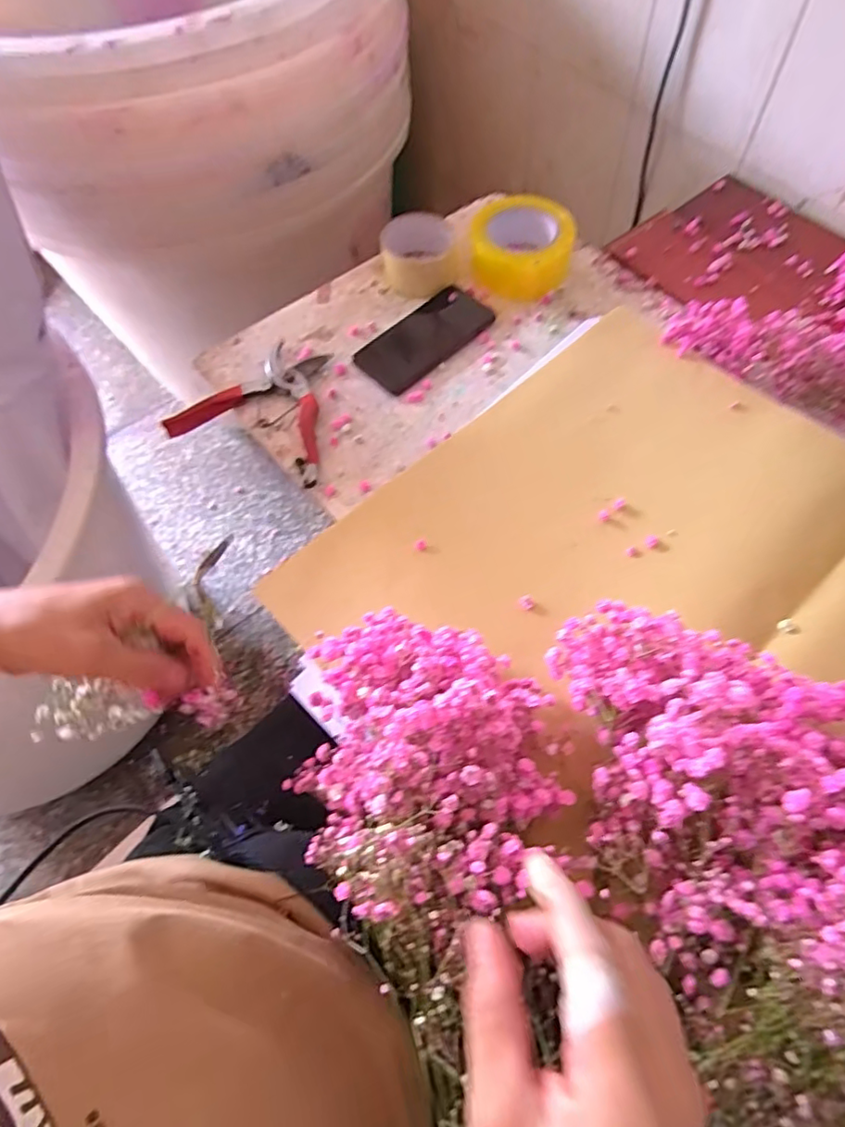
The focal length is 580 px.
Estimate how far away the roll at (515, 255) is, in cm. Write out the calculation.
Edges: (467, 247), (575, 247)
True size across the view ≈ 12.7 cm
Size in the image = 575 − 467 = 108 px
Depth = focal length × true size / size in the image = 580 × 12.7 / 108 = 68.2 cm
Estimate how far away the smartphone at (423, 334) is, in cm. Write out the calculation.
Edges: (371, 380), (478, 299)
True size across the view ≈ 15.0 cm
Size in the image = √((478 − 371)² + (380 − 299)²) = 134 px
Depth = focal length × true size / size in the image = 580 × 15.0 / 134 = 64.9 cm
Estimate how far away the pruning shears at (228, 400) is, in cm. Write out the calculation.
Edges: (161, 421), (318, 478)
True size across the view ≈ 17.3 cm
Size in the image = √((318 − 161)² + (478 − 421)²) = 167 px
Depth = focal length × true size / size in the image = 580 × 17.3 / 167 = 60.1 cm
